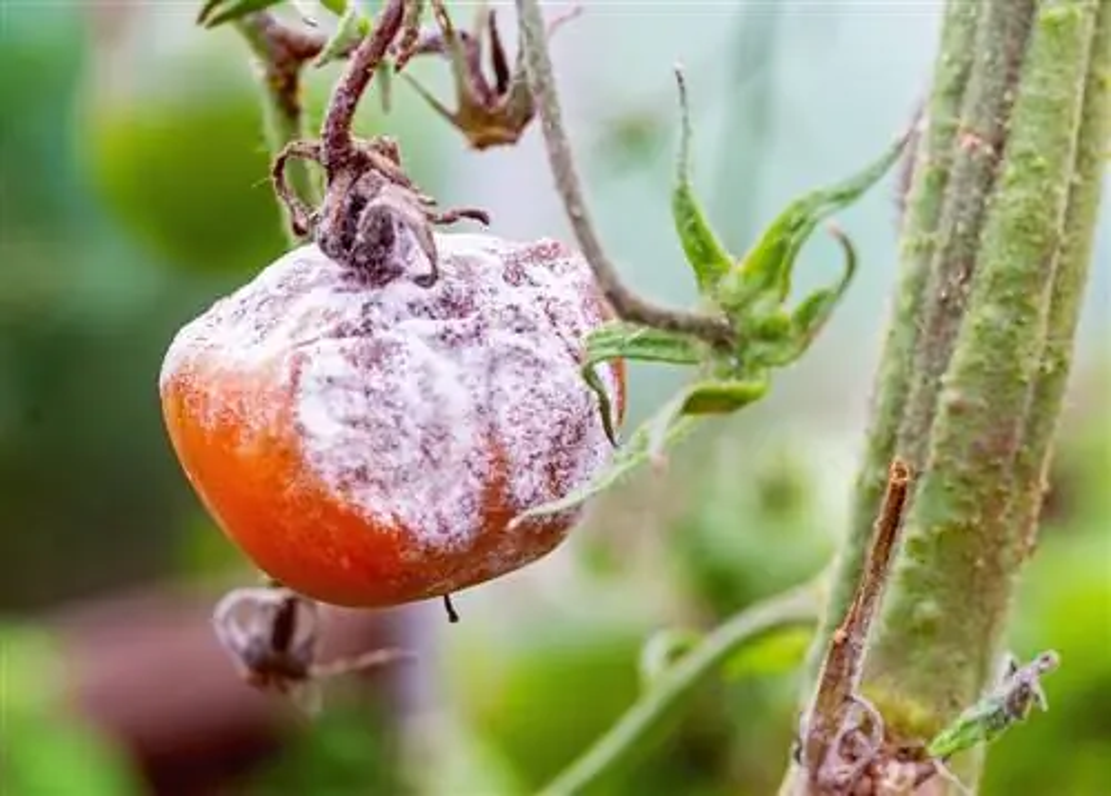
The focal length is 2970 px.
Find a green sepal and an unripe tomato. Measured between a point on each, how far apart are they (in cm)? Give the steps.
Green sepal: at (658, 436), depth ≈ 31.1 cm
Unripe tomato: at (392, 416), depth ≈ 31.9 cm
Offset across the image ≈ 2.8 cm
Depth offset = 31.9 − 31.1 = 0.8 cm
Straight-line distance = √(offset across the image² + depth offset²) = √(2.8² + 0.8²) = 2.9 cm
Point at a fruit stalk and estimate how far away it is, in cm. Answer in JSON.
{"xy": [283, 94], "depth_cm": 37.1}
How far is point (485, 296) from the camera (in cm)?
33.0
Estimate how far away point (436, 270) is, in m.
0.326
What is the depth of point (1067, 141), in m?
0.342
